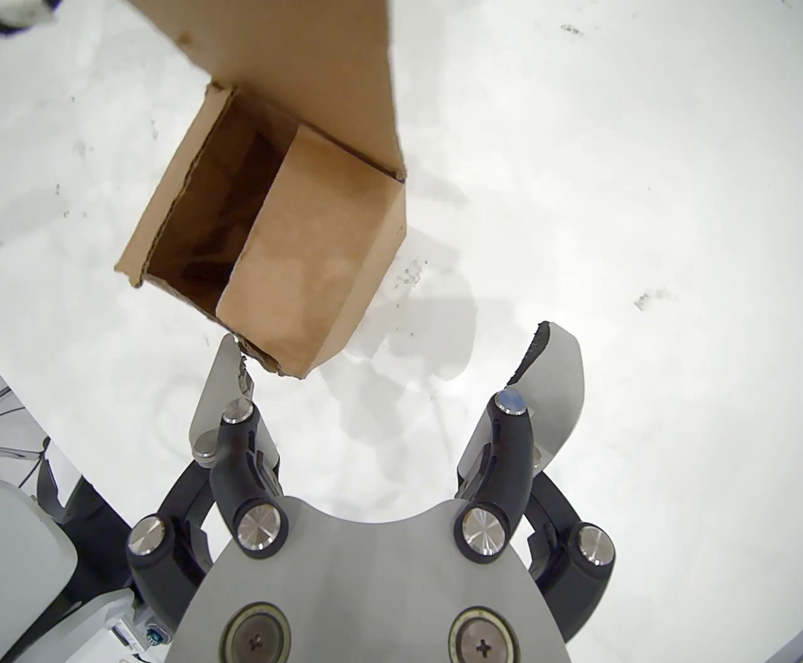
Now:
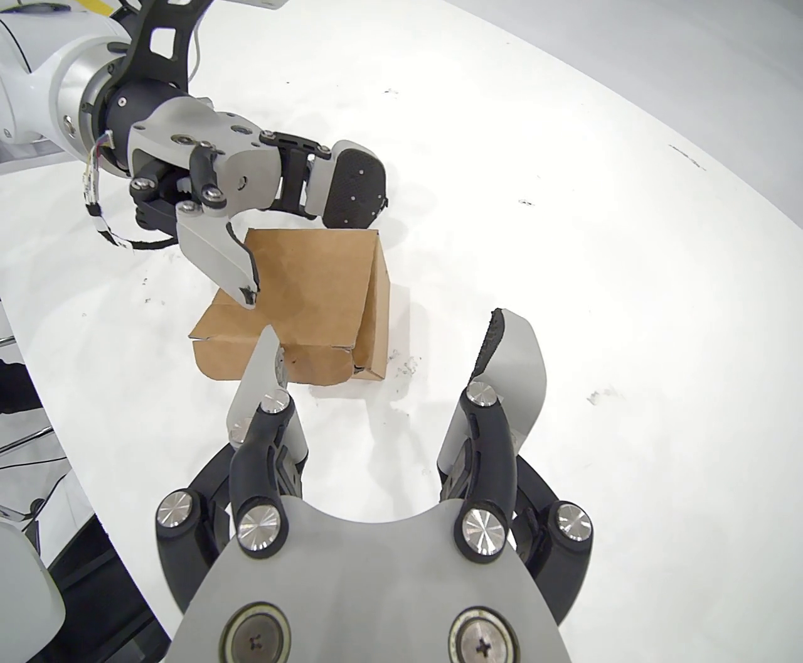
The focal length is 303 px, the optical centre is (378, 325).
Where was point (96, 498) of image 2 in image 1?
[71, 448]
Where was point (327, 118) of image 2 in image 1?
out of view
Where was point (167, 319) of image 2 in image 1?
[94, 235]
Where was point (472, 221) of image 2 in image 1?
[492, 61]
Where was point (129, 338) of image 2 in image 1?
[56, 265]
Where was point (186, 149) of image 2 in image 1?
out of view
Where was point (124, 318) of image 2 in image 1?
[44, 241]
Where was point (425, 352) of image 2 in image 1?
[432, 254]
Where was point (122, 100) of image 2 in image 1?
out of view
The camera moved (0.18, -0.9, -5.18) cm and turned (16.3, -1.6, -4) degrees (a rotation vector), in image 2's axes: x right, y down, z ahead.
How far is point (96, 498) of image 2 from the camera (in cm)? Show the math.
Match in image 1: (71, 448)
Lens distortion: small
With the camera's turn undone = (71, 448) rotated by (-16.3, 1.6, 4) degrees = (28, 532)
Parallax in x = 28 - 96 = -68 px
Pixels from centre = 28 - 378 = -350 px
Depth = (focal length * move right - pixels from centre * move ahead) / parallax = (303 * 0.18 - (-350) * (-5.18)) / (-68) = (54.54 - 1813) / (-68) = -1758.46 / (-68) = 25.9 cm
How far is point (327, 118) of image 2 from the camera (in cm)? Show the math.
Match in image 1: out of view, so can't triangulate
Depth ~ 29.4 cm
